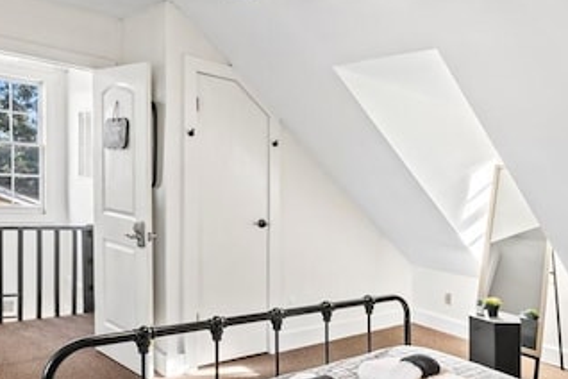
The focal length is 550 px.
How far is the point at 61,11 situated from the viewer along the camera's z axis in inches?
151

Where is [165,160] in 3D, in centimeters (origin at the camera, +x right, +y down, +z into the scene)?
(-78, -19, 370)

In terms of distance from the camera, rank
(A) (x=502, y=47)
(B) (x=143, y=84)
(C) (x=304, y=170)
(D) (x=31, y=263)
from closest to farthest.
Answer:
1. (A) (x=502, y=47)
2. (B) (x=143, y=84)
3. (C) (x=304, y=170)
4. (D) (x=31, y=263)

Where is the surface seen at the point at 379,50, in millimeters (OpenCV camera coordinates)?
(542, -773, 3049)

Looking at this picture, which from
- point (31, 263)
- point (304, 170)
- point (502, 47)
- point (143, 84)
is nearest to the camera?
point (502, 47)

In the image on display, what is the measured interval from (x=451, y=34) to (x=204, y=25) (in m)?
1.80

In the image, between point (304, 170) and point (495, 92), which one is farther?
point (304, 170)

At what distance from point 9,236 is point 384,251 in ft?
12.0

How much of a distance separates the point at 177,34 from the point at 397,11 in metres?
1.62

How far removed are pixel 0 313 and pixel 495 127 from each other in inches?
176

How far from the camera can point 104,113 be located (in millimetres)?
4073

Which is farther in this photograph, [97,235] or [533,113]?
[97,235]

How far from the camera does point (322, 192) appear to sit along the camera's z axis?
177 inches

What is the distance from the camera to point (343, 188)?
15.0 feet

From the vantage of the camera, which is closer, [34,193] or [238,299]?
[238,299]

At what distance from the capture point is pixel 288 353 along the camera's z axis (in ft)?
13.7

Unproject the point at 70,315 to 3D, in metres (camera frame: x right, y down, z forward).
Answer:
(-2.01, 1.20, 5.33)

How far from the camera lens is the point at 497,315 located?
3.41 metres

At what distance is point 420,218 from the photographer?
4229 mm

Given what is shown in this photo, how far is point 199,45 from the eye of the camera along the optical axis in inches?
151

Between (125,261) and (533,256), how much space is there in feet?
9.18

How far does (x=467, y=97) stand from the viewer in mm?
2907

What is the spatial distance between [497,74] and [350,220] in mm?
2254
